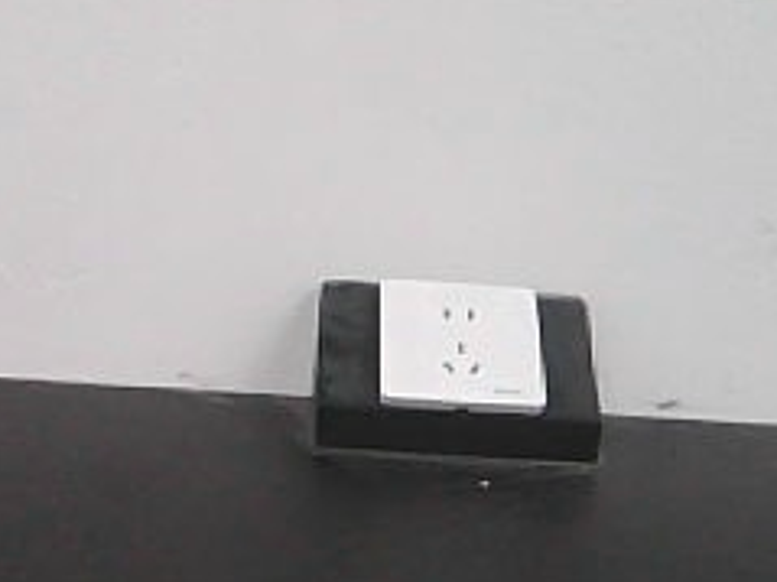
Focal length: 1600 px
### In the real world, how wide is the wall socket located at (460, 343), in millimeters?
approximately 85mm

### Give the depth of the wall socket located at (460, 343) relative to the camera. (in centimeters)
approximately 83.9cm

